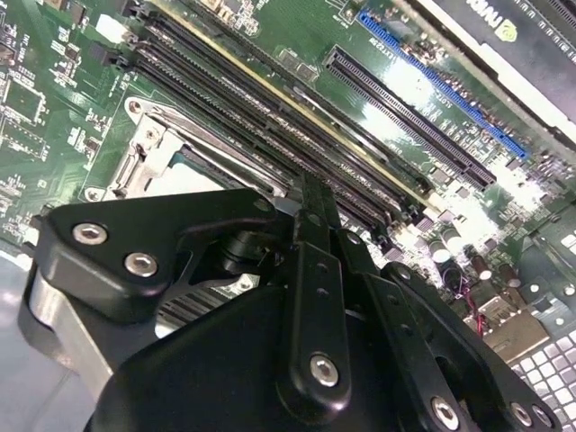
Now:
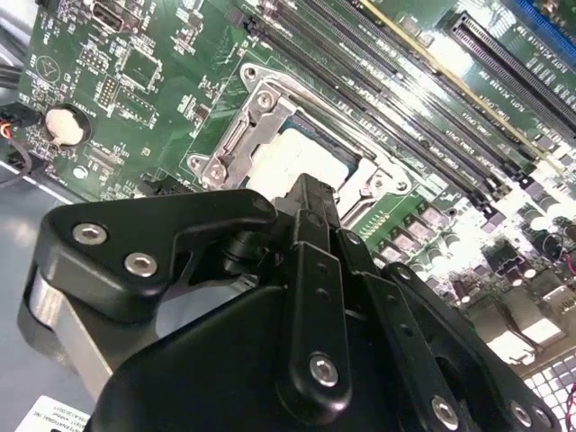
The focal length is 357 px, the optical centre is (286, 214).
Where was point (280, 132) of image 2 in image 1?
[170, 167]
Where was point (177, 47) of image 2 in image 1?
[58, 79]
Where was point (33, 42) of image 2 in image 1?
out of view
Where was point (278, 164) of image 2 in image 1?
hidden
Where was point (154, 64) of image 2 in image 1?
[37, 96]
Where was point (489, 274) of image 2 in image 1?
hidden
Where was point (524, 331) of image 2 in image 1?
hidden
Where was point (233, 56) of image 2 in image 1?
[116, 89]
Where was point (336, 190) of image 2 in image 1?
hidden
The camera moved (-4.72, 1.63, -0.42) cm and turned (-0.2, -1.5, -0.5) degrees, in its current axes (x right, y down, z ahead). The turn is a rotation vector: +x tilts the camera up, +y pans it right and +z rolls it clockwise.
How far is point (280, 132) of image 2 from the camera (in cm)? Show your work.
Same point in image 1: (170, 167)
Lens distortion: small
With the camera's turn undone = (170, 167) rotated by (0.2, 1.5, 0.5) degrees = (181, 165)
Shift in x = 181 - 280 = -99 px
Pixels from centre = 181 - 286 = -105 px
Depth = (focal length * move right - pixels from centre * move ahead) / shift = (357 * (-4.72) - (-105) * (-0.42)) / (-99) = (-1685.04 - 44.1) / (-99) = -1729.14 / (-99) = 17.5 cm
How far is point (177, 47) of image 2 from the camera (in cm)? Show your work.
Same point in image 1: (58, 79)
Lens distortion: small
With the camera's turn undone = (58, 79) rotated by (0.2, 1.5, 0.5) degrees = (72, 78)
Shift in x = 72 - 177 = -105 px
Pixels from centre = 72 - 286 = -214 px
Depth = (focal length * move right - pixels from centre * move ahead) / shift = (357 * (-4.72) - (-214) * (-0.42)) / (-105) = (-1685.04 - 89.88) / (-105) = -1774.92 / (-105) = 16.9 cm
